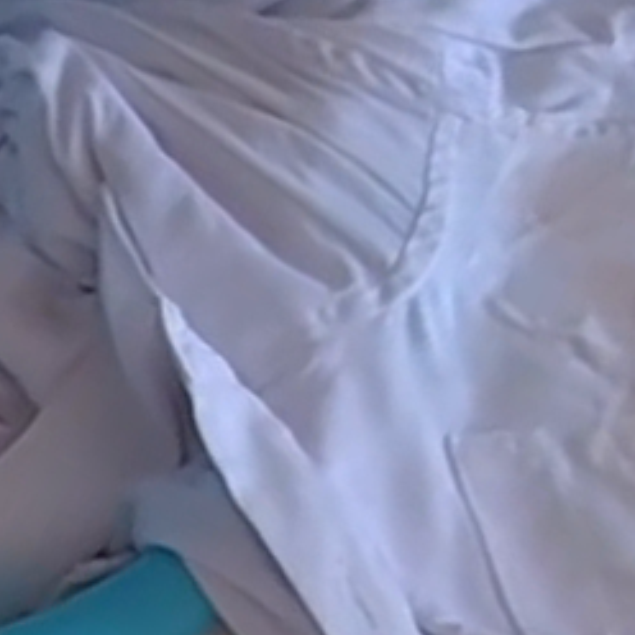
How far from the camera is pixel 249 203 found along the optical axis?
38.3cm

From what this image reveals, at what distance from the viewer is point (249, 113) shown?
1.279ft

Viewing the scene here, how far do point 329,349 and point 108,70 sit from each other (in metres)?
0.107

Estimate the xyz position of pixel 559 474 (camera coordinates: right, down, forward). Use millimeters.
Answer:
(59, 38, 371)

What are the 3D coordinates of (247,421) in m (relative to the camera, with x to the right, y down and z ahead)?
(-0.016, 0.024, 0.338)

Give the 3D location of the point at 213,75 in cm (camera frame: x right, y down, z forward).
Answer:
(-2.9, -6.7, 40.3)

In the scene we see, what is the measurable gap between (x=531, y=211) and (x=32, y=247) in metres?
0.139

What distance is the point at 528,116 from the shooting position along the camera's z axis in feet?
1.375

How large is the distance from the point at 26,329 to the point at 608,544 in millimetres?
164

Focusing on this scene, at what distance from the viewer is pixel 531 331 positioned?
390 millimetres

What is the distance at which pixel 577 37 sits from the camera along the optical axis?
1.436 ft

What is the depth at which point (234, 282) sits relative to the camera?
367 mm

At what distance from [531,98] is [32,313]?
155mm

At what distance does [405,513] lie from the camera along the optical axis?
0.348 metres

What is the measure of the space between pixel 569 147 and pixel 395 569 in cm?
14.6

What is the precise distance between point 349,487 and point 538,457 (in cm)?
5.7

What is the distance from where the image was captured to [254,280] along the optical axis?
367mm

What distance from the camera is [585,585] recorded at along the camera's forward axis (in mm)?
358

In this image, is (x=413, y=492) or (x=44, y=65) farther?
(x=44, y=65)
